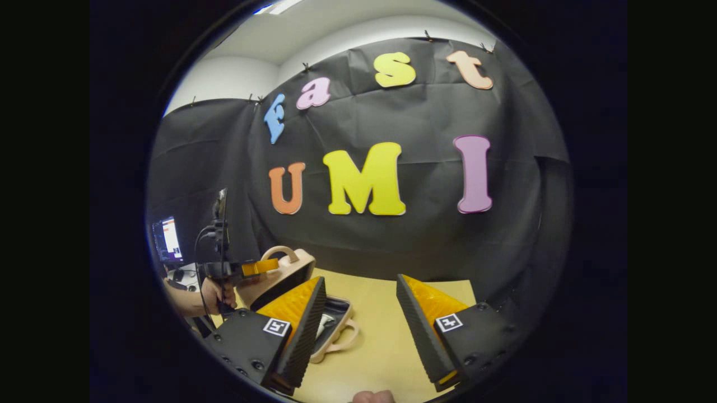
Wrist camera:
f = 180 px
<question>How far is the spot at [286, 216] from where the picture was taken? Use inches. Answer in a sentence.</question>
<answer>The camera sees the spot at [286, 216] at a depth of 42.5 in.</answer>
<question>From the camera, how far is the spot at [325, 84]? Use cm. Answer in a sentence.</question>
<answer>The spot at [325, 84] has a depth from the camera of 73.1 cm.</answer>
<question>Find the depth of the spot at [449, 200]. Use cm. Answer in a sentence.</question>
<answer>Measured from the camera, the spot at [449, 200] is 65.8 cm away.</answer>
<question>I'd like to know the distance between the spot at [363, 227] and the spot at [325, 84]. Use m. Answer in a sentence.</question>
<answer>The vector from the spot at [363, 227] to the spot at [325, 84] has a length of 0.895 m.</answer>
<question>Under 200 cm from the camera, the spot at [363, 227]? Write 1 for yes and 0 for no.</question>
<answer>1</answer>
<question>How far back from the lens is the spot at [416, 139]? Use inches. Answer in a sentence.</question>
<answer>The spot at [416, 139] appears at a camera distance of 25.6 in.</answer>
